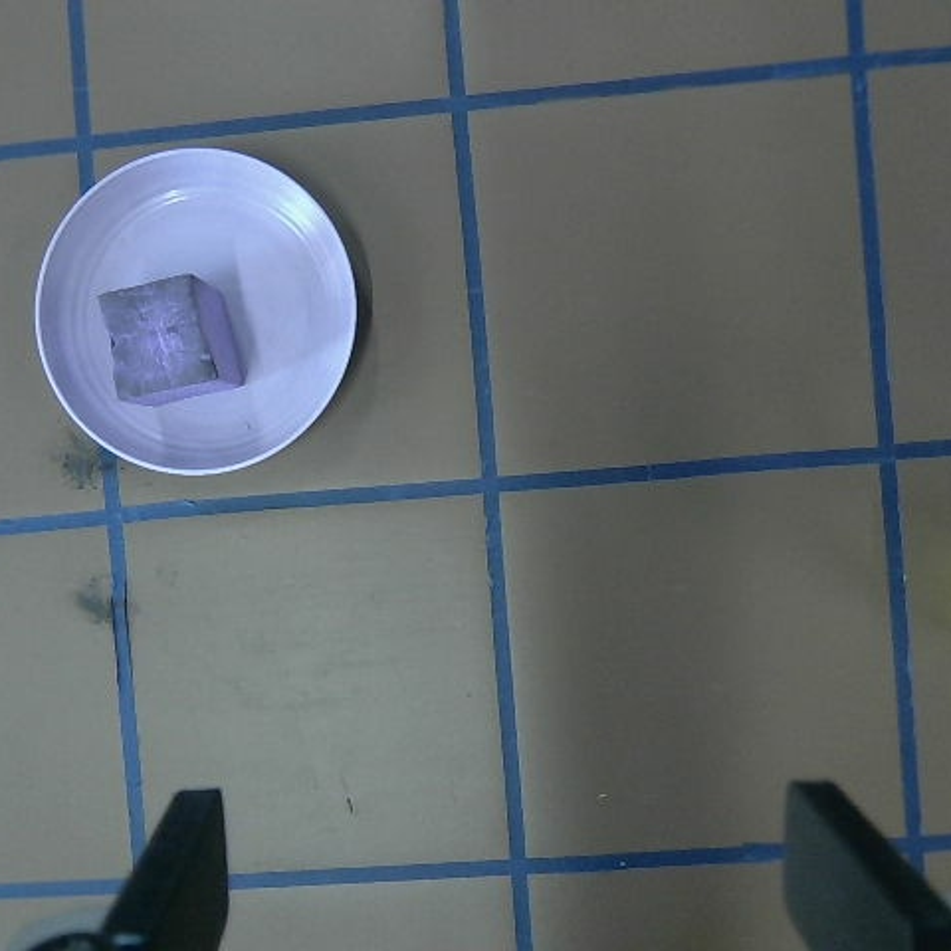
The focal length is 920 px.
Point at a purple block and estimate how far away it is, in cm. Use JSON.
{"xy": [173, 345], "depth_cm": 52.2}
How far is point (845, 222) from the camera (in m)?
0.556
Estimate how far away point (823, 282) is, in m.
0.557
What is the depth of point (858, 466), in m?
0.555
